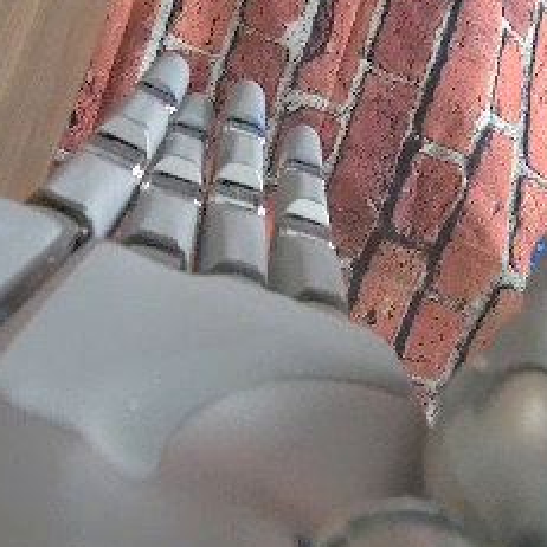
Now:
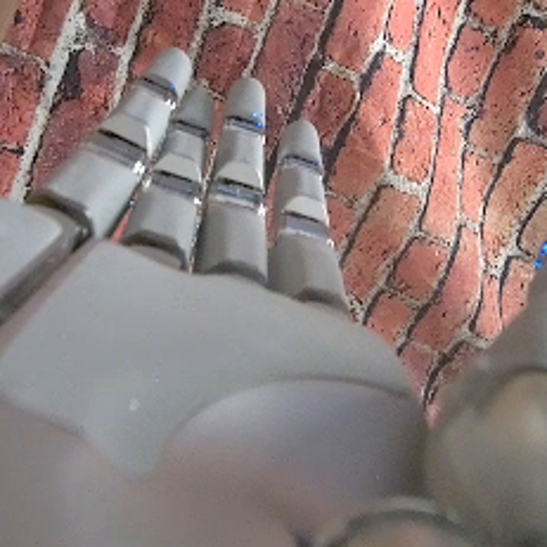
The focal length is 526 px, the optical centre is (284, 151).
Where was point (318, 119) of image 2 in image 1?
[415, 210]
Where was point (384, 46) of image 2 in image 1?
[492, 119]
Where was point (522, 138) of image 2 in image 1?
out of view
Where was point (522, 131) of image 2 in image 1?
out of view
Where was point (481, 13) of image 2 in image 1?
out of view
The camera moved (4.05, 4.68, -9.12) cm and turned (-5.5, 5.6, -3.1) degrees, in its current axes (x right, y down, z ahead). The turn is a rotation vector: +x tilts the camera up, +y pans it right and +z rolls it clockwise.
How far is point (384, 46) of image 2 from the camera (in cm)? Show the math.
In image 1: (492, 119)
Lens distortion: small, but non-square pixels can throw off triangulation
Estimated depth: about 64.6 cm
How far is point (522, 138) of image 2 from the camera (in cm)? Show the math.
In image 1: out of view, so can't triangulate
Estimated depth: about 74.3 cm
